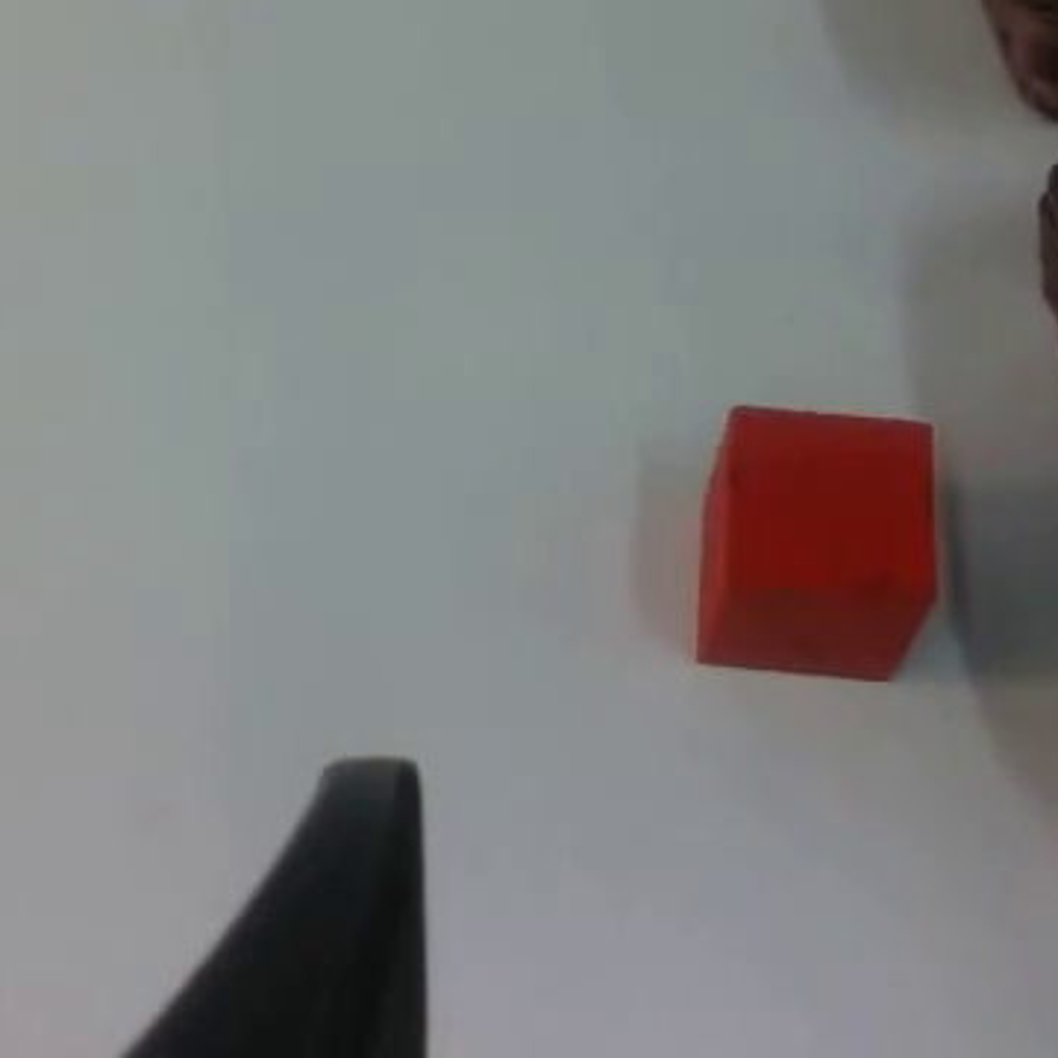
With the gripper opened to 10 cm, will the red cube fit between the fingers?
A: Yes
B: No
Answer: A
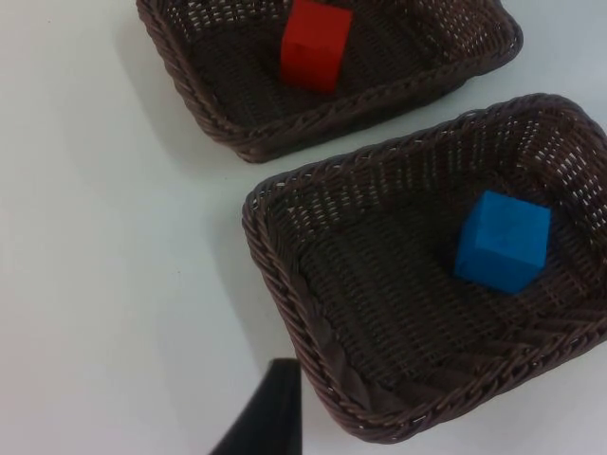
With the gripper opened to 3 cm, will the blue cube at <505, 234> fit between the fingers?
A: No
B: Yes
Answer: A
